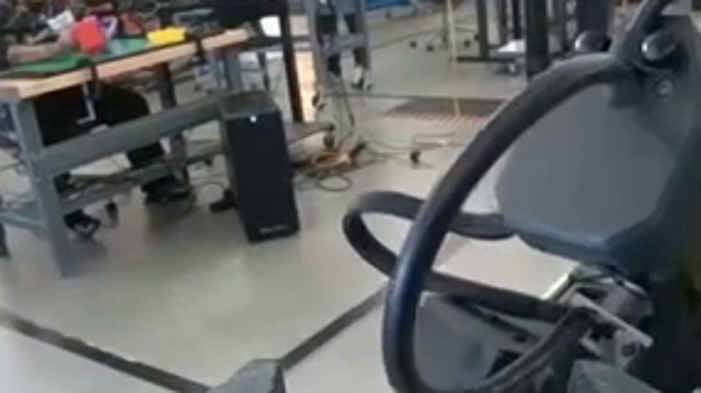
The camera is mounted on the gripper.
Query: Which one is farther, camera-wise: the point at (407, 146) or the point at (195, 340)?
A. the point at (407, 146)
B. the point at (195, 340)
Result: A
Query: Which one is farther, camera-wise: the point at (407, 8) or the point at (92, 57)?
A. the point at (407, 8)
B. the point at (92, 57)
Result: A
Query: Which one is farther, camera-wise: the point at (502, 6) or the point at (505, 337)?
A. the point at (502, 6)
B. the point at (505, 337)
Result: A
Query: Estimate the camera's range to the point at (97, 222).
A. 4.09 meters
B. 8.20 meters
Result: A
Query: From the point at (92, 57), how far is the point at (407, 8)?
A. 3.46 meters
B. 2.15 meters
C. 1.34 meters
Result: A
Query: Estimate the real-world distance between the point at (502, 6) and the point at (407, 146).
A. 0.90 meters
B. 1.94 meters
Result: B
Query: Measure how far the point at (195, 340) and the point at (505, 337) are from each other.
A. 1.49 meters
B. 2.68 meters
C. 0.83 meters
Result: B
